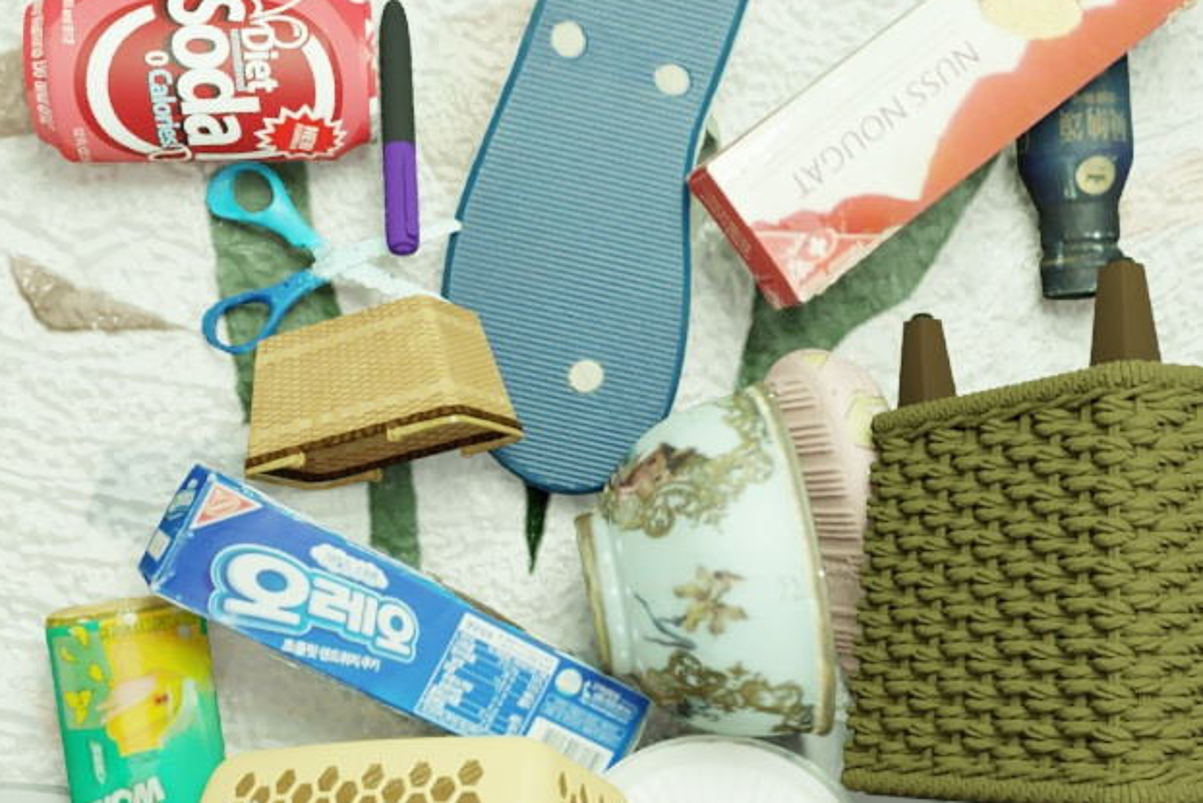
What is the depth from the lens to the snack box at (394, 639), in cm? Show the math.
Edges: (160, 518), (634, 749)
Real span parallel to the image plane ≈ 23.2 cm
Apparent span = sqrt((634 - 160)^2 + (749 - 518)^2) = 527 px
Focal length ≈ 1770 px
Depth = focal length * real span / apparent span = 1770 * 23.2 / 527 = 77.9 cm
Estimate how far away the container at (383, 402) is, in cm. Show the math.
Edges: (245, 465), (511, 402)
Real span parallel to the image plane ≈ 12.0 cm
Apparent span = sqrt((511 - 245)^2 + (465 - 402)^2) = 273 px
Depth = focal length * real span / apparent span = 1770 * 12.0 / 273 = 77.8 cm
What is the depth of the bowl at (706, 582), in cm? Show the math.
Edges: (688, 407), (762, 737)
Real span parallel to the image plane ≈ 14.9 cm
Apparent span = sqrt((762 - 688)^2 + (737 - 407)^2) = 338 px
Depth = focal length * real span / apparent span = 1770 * 14.9 / 338 = 78.0 cm
